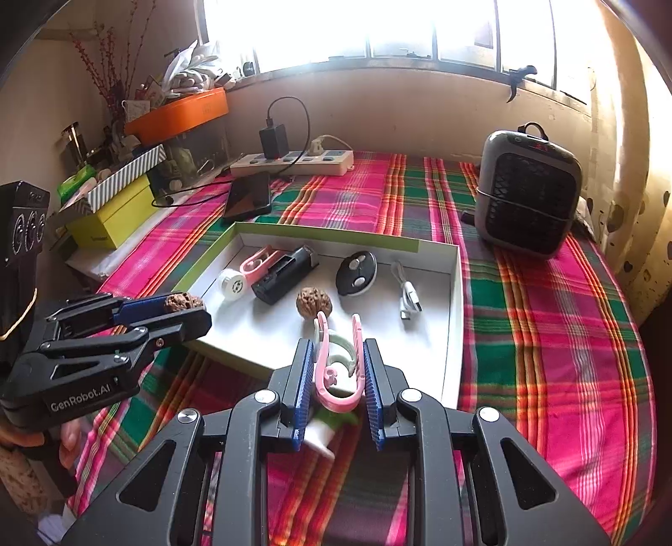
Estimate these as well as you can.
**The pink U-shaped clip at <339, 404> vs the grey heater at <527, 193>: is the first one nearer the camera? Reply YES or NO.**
YES

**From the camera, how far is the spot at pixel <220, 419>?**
About 0.069 m from the camera.

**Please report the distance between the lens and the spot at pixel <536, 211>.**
0.187 m from the camera.

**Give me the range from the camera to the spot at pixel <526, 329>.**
About 0.172 m from the camera.

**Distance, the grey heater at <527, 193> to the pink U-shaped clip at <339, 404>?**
roughly 0.248 m

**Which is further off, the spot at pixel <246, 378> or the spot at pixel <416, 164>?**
The spot at pixel <416, 164>.

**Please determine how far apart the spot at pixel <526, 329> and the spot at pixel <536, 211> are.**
Roughly 0.114 m in a straight line.

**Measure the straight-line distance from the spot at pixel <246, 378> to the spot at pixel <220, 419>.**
It's about 0.115 m.

